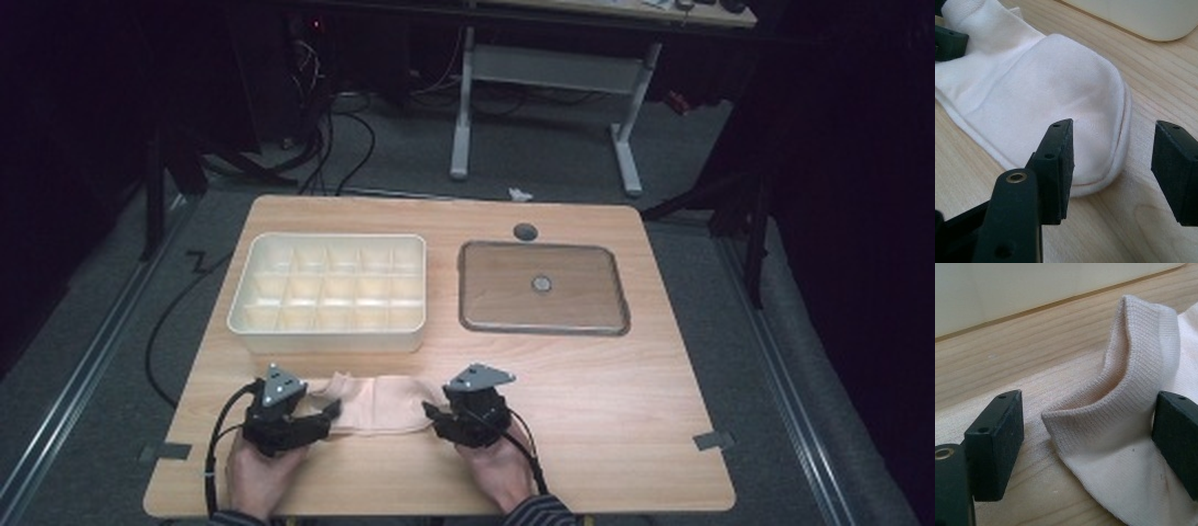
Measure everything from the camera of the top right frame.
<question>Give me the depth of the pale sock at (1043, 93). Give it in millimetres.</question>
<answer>135 millimetres, roughly.</answer>
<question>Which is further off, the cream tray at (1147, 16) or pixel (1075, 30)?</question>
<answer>Farther: pixel (1075, 30)</answer>
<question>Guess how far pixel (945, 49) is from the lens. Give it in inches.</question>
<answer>The depth is 6.8 inches.</answer>
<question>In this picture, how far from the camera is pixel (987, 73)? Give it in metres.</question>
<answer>Somewhere near 0.172 metres.</answer>
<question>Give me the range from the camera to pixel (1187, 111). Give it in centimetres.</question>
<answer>13.2 centimetres or so.</answer>
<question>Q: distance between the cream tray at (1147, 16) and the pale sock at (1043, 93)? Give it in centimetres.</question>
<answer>approx 8.6 centimetres</answer>
